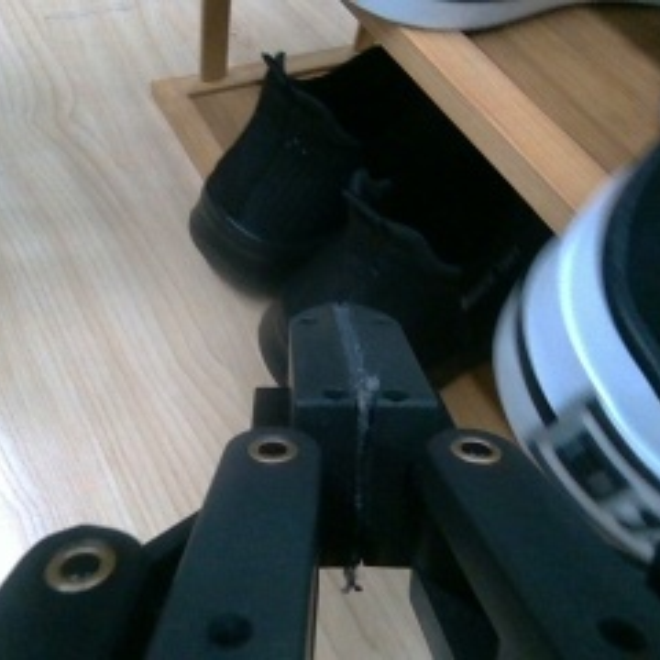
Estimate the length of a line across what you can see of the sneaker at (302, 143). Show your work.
Real span ≈ 14.1 cm
Edge pixels: (215, 266), (368, 51)
Span in pixels = √((368 - 215)² + (266 - 51)²) = 264 px
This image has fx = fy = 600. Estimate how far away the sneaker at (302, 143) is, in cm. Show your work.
Distance from the camera = focal length · real span / span in pixels = 600 · 14.1 / 264 = 32.0 cm
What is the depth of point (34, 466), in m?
0.286
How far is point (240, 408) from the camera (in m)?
0.316
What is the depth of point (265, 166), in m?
0.291
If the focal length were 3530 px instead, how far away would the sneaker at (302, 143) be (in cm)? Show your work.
Distance from the camera = focal length · real span / span in pixels = 3530 · 14.1 / 264 = 188.5 cm
